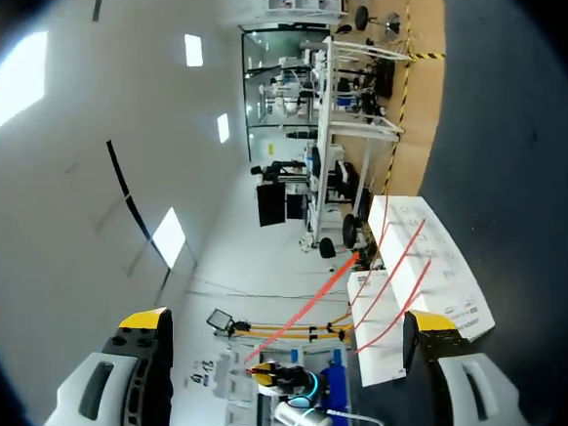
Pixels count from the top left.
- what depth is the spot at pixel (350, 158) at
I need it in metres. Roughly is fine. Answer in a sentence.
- Seen from the camera, the spot at pixel (350, 158) lies at a depth of 3.37 m.
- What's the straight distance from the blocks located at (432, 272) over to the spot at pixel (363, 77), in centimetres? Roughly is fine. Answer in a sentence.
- The blocks located at (432, 272) and the spot at pixel (363, 77) sit about 277 cm from each other.
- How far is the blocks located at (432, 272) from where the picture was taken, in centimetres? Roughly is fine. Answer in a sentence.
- The z-distance from the camera to the blocks located at (432, 272) is 20 cm.
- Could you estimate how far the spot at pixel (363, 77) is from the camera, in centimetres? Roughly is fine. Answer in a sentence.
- The spot at pixel (363, 77) lies at roughly 210 cm from the camera.
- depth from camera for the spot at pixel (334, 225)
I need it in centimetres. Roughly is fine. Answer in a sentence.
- Measured from the camera, the spot at pixel (334, 225) is 372 cm away.
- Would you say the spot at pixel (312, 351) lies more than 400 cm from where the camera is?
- No
